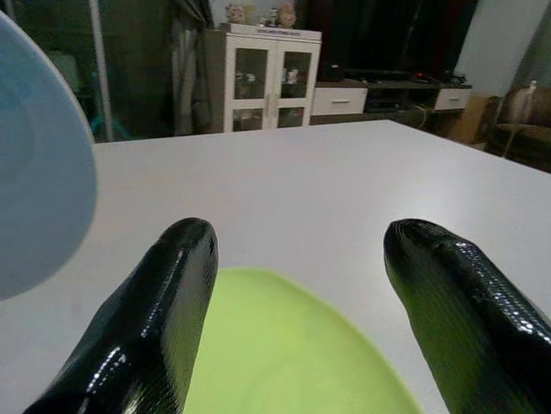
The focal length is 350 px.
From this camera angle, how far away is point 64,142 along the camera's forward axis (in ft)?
0.49

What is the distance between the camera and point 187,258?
0.248 ft

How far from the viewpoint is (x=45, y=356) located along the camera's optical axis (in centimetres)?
22.4

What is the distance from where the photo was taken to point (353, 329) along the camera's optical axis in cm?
24.4

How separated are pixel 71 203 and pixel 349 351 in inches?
7.21

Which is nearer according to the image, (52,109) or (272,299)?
(52,109)

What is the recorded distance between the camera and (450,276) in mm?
70

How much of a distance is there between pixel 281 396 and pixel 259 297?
0.08 metres

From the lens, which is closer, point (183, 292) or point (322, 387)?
point (183, 292)

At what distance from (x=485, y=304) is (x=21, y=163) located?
0.581ft

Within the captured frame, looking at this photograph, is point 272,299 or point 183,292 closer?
point 183,292

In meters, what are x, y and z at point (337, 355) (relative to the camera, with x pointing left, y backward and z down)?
(-0.042, -0.224, 0.098)

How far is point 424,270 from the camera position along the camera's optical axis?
8.0 cm

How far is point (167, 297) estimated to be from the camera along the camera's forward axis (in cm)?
6.4

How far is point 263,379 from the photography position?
0.682ft

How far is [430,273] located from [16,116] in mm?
163

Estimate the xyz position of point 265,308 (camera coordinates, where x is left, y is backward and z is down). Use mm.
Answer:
(5, -254, 77)

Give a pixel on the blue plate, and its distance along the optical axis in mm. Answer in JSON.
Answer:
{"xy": [39, 197], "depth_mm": 159}
